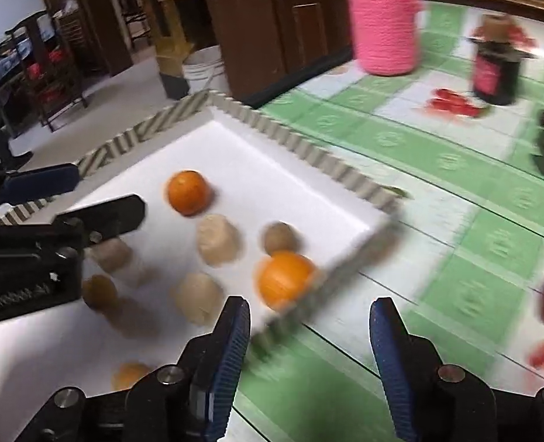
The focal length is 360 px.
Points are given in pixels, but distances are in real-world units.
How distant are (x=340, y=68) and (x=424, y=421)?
0.426m

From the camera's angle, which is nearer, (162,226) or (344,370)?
(344,370)

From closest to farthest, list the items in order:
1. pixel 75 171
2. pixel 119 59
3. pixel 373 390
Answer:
pixel 373 390, pixel 75 171, pixel 119 59

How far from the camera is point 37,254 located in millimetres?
105

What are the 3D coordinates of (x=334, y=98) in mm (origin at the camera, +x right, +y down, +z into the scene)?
(65, -129, 360)

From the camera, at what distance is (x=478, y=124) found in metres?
0.286

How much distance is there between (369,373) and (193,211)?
16.1 cm

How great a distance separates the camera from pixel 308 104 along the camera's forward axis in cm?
36.0

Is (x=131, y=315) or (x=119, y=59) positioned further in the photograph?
(x=119, y=59)

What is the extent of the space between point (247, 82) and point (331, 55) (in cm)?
125.7

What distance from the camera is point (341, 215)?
234mm

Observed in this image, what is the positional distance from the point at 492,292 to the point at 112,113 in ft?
8.988

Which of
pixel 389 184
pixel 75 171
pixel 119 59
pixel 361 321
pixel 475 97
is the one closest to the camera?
pixel 361 321

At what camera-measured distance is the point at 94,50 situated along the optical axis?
119.78 inches

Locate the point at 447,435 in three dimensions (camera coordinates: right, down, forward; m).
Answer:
(0.032, 0.042, 0.054)

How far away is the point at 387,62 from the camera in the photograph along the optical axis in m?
0.366

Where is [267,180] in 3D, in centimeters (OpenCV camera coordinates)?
(-0.4, -3.1, 27.1)

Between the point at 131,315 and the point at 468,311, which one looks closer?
the point at 468,311

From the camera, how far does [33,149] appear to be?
2408mm

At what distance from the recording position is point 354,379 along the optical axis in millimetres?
163

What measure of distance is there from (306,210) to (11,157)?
3.182 m

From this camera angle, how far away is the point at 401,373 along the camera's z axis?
7.4cm

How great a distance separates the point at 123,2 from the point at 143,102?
2300 millimetres
